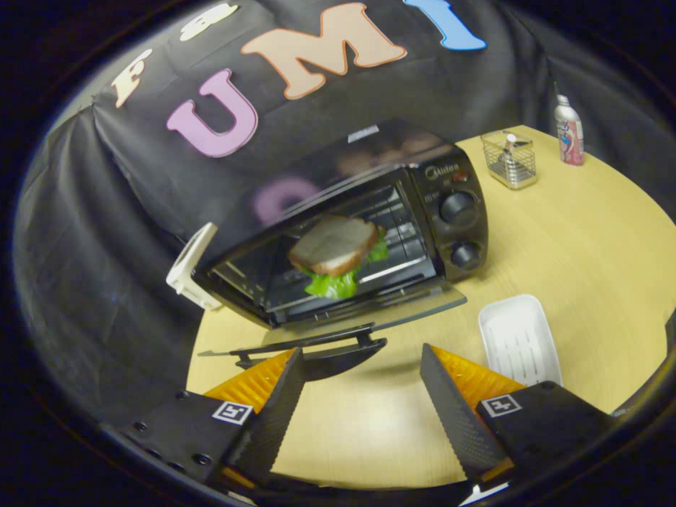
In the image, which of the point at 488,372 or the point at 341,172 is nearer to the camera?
the point at 488,372

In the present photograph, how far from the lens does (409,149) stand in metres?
0.194

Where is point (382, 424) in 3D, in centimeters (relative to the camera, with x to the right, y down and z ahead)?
(4.4, 22.4, 19.6)

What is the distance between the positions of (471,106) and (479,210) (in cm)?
60.6

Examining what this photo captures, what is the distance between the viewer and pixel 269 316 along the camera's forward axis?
32.8cm

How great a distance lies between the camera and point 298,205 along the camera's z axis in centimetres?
21.7

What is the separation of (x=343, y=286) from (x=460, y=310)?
0.499 feet

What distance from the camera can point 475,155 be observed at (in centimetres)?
49.4

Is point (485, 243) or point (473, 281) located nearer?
point (485, 243)

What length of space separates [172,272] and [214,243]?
1.302ft

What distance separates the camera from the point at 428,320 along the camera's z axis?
0.893 feet

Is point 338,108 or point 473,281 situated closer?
point 473,281

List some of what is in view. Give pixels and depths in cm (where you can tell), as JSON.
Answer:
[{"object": "pale wooden table", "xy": [602, 245]}, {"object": "white ribbed tray", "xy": [519, 338], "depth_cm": 16.8}, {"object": "black toaster oven", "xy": [358, 230], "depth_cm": 29.4}, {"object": "black bar handle", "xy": [343, 360]}]

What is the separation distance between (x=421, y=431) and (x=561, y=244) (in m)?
0.344

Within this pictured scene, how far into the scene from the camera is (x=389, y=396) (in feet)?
0.726

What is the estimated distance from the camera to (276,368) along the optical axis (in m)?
0.116

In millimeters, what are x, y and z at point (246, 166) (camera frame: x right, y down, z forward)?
(-304, -325, 682)

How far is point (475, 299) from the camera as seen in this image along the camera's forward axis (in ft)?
0.844
